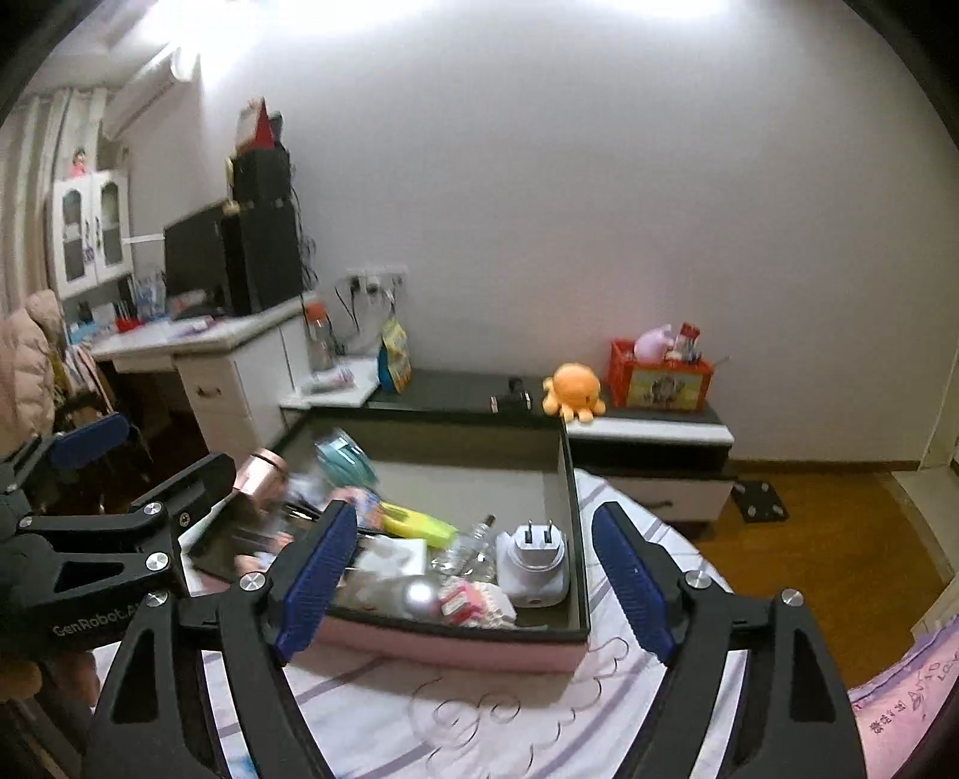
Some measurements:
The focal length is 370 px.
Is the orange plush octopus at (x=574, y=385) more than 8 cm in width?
yes
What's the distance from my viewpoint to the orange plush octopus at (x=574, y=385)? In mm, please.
That's 1014 mm.
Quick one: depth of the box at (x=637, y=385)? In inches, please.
Depth: 41.6 in.
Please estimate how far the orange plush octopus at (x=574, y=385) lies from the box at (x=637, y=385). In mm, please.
~224 mm
